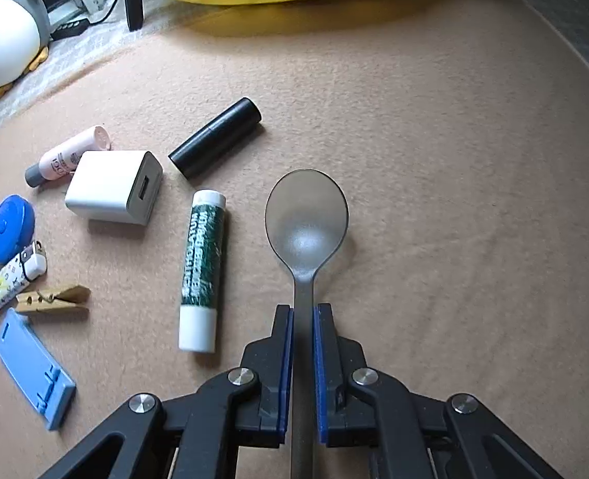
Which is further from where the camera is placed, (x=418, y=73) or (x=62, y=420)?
(x=418, y=73)

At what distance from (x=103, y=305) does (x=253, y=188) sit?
0.10 meters

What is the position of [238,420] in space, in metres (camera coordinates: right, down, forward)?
(-0.013, 0.042, 0.066)

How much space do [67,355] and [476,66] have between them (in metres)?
0.31

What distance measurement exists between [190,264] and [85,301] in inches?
2.90

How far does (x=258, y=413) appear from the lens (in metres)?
0.07

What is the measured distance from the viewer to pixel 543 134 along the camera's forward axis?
0.15 meters

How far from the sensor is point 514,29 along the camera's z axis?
0.617ft

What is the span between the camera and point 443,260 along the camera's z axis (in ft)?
0.44

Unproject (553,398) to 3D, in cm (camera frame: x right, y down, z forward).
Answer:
(12.6, 8.0, 10.3)

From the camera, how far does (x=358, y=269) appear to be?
13.6 cm

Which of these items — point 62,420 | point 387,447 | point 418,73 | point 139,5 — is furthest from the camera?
point 139,5

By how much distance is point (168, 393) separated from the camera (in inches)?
4.93

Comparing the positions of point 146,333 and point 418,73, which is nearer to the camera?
point 146,333

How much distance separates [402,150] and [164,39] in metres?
0.21

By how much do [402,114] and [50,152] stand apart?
0.721 ft

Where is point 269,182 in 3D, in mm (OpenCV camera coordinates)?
(-12, -28, 155)

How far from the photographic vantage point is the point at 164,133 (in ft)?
0.57

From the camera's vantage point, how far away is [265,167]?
0.517ft

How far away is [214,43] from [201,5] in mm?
77

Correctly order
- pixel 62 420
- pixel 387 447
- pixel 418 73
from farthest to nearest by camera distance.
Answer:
pixel 418 73 > pixel 62 420 > pixel 387 447

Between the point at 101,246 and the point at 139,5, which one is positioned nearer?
the point at 101,246

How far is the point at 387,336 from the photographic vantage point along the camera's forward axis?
0.13m
